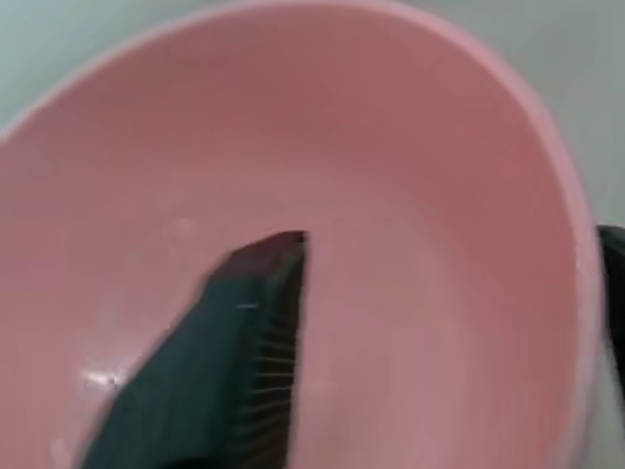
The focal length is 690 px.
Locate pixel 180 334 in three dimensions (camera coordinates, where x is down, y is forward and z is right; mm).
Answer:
(10, 73, -13)

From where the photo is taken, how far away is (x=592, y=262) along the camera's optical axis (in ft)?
0.27

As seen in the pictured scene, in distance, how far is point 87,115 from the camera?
155 millimetres

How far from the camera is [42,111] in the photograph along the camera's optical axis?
156 mm

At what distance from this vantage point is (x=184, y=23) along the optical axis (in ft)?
0.46

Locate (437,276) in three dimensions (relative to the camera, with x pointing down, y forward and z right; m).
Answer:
(0.008, 0.128, 0.024)

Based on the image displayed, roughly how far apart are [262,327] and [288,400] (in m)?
0.01

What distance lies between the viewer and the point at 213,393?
6.5 cm

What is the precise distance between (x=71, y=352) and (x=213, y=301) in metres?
0.10

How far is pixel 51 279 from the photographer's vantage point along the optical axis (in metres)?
0.17

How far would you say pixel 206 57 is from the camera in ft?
0.47

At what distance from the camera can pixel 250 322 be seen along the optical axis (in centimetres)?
7.3

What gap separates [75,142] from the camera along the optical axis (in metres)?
0.16

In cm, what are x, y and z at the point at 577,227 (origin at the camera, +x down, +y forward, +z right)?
(-0.1, 8.5, 3.4)
